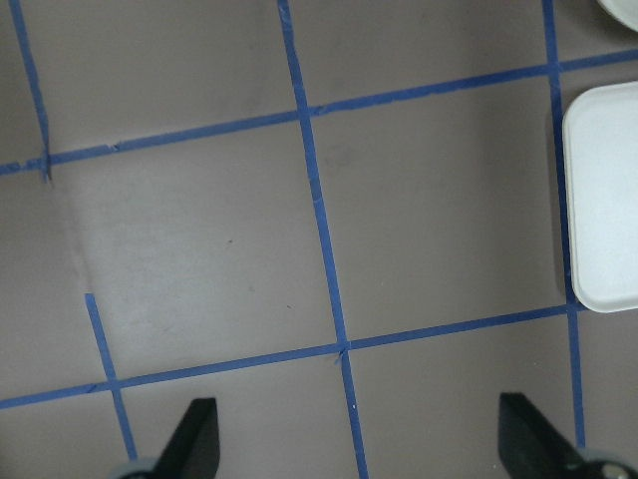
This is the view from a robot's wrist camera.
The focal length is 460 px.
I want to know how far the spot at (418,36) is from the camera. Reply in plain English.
The estimated depth of the spot at (418,36) from the camera is 42.9 centimetres.

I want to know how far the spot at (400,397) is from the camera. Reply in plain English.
The estimated depth of the spot at (400,397) from the camera is 49.3 centimetres.

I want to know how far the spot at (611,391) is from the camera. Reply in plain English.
The estimated depth of the spot at (611,391) from the camera is 49.3 centimetres.

